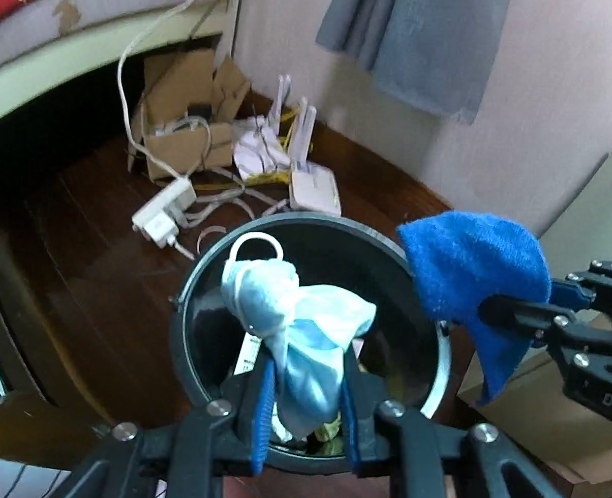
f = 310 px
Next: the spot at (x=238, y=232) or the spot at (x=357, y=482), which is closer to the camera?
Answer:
The spot at (x=238, y=232) is closer.
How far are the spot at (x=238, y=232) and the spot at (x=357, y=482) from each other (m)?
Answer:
It comes to 0.398 metres.
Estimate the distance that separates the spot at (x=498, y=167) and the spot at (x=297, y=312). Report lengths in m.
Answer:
It comes to 0.642 metres.
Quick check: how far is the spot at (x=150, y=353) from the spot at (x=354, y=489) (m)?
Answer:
I'd say 0.378 metres.
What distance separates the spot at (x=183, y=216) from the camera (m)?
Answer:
Roughly 0.551 metres from the viewpoint.
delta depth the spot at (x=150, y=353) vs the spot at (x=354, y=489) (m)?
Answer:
0.063 metres.
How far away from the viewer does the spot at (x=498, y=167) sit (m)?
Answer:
About 0.556 metres from the camera.
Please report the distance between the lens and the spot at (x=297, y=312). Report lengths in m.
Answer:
I'd say 0.109 metres.
